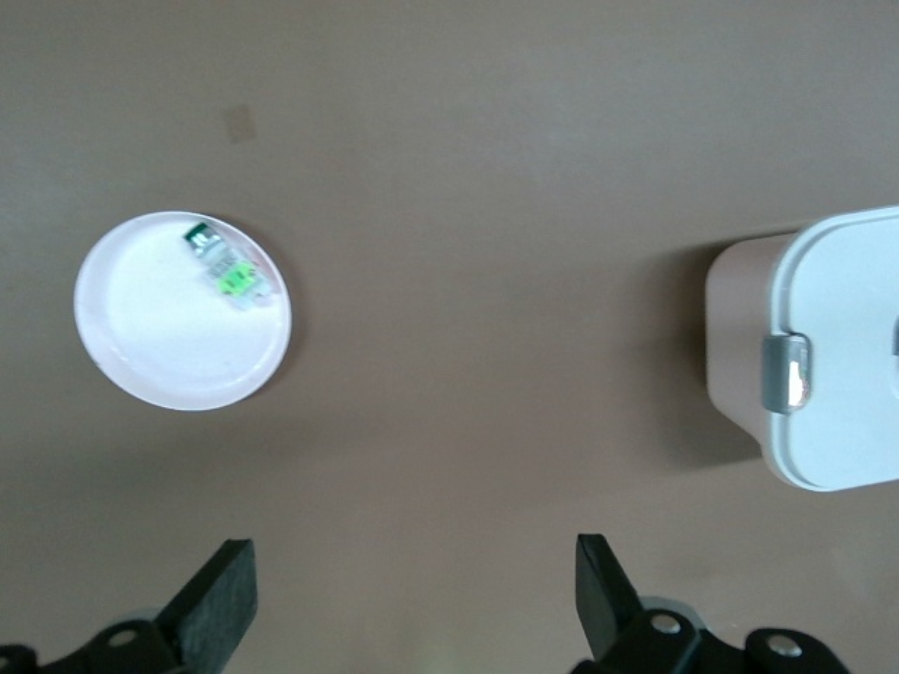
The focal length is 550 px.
> Where's the plate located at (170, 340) relative to the claw, left or right?
(A) right (B) left
B
> After going 20 cm forward, am I still short of the plate?
(A) No (B) Yes
B
